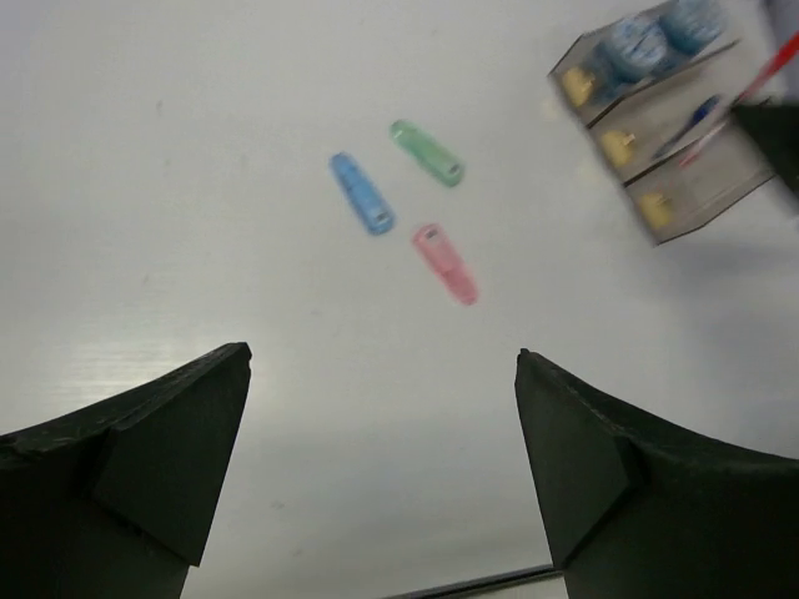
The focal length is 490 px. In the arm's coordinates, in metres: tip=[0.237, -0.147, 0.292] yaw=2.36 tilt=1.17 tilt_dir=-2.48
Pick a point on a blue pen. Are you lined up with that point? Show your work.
Blue pen: at (370, 206)
Going straight down, the gripper lands at: (291, 406)
Gap right in the picture ~ 0.057 m
Gap up in the picture ~ 0.181 m
Picture right, in the arm's axes = (cos(yaw), sin(yaw)) = (cos(2.36), sin(2.36)) = (-0.710, 0.704)
Picture up, in the arm's axes = (-sin(yaw), cos(yaw)) = (-0.704, -0.710)
Move = gap right * picture right + gap up * picture up = 0.057 * (-0.710, 0.704) + 0.181 * (-0.704, -0.710) = (-0.168, -0.088) m
New position = tip + move = (0.237, -0.147) + (-0.168, -0.088) = (0.069, -0.235) m
Distance to move = sqrt((-0.168)**2 + (-0.088)**2) = 0.190 m
Lined up (within 0.02 m)? 0.190 >= 0.02, so no
